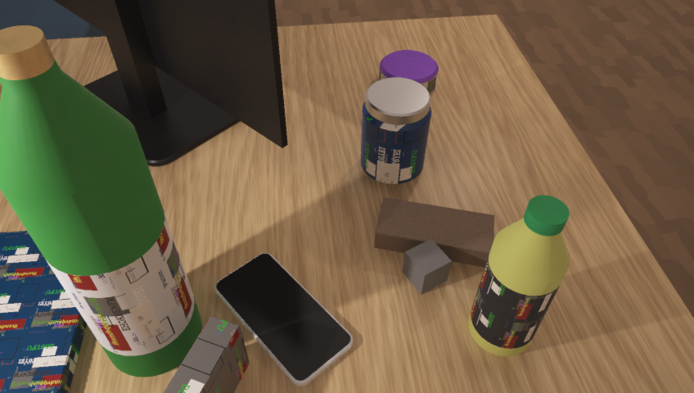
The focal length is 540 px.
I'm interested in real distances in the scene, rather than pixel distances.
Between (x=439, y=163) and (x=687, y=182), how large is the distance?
1.59 m

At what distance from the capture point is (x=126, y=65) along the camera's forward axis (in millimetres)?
688

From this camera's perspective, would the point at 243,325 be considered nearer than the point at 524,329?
No

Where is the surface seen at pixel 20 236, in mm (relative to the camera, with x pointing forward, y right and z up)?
(574, -346, -42)

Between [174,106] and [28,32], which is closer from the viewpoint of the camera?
[28,32]

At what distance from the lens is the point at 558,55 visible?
242.9 centimetres

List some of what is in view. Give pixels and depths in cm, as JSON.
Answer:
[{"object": "monitor", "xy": [197, 56], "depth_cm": 60.3}, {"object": "jar", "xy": [394, 130], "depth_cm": 59.3}, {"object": "can", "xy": [410, 68], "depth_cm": 77.2}, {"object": "box", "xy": [438, 226], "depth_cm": 58.0}]

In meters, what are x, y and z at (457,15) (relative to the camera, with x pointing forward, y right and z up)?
(2.675, 0.547, 0.893)

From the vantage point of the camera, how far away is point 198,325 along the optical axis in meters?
0.51

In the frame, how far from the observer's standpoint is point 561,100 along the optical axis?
2.19m

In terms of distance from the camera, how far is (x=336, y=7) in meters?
2.72

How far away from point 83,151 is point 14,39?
6.8 cm

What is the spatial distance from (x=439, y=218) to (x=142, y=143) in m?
0.39

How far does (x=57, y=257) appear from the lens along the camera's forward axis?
363 mm

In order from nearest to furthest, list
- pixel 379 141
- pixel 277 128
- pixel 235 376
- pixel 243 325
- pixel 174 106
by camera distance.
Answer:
pixel 235 376 < pixel 243 325 < pixel 277 128 < pixel 379 141 < pixel 174 106

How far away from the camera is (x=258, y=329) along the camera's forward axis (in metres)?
0.51

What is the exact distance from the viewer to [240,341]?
18.08 inches

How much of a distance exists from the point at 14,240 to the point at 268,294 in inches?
10.95
